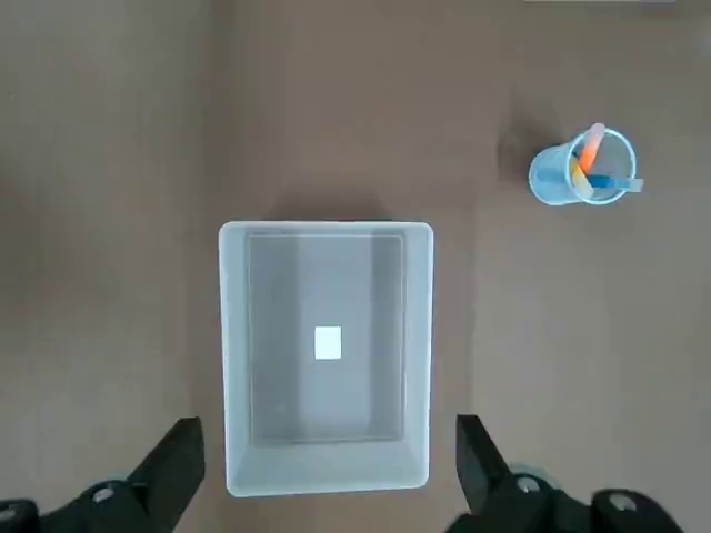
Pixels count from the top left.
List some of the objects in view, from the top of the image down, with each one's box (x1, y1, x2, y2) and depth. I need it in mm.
1. orange marker: [579, 123, 605, 174]; 518 mm
2. light blue cup: [529, 129, 637, 205]; 558 mm
3. yellow marker: [570, 157, 594, 199]; 527 mm
4. blue marker: [588, 174, 644, 192]; 536 mm
5. white plastic tray: [219, 222, 433, 496]; 593 mm

